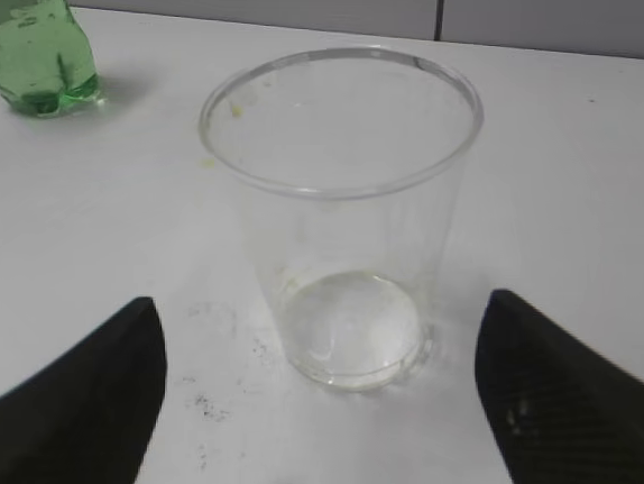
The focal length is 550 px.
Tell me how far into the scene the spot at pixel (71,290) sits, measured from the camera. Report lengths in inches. Roughly 9.1 in
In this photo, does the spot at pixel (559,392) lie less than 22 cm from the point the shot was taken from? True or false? True
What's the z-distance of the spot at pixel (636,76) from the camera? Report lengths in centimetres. Roughly 32.0 cm
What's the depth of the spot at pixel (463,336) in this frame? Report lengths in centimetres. Roughly 19.8 cm
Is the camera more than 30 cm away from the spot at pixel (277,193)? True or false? False
